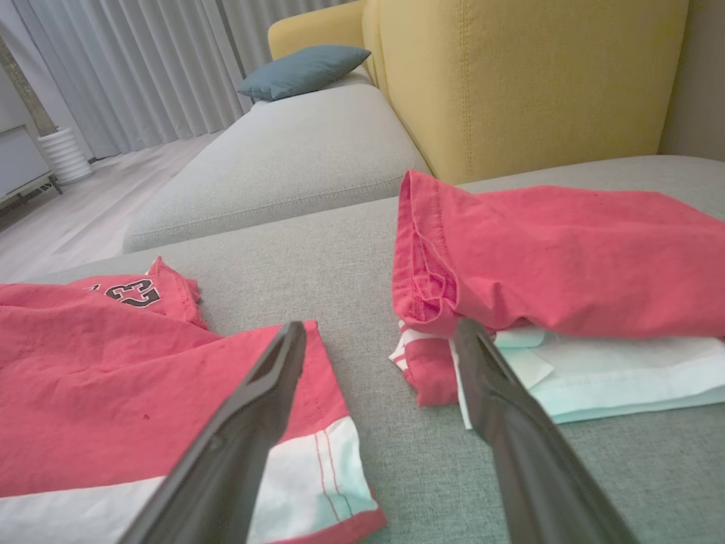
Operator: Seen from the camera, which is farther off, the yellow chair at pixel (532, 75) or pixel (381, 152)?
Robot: Pixel (381, 152), it's more distant.
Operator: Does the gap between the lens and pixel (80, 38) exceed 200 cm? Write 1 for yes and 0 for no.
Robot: 1
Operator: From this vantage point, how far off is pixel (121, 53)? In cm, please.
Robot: About 330.0 cm.
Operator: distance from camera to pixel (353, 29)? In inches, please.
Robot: It's about 98.4 in away.
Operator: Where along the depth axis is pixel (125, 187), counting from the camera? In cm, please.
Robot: 249.6 cm, roughly.
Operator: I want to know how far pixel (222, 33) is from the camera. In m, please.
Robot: Somewhere near 3.260 m.
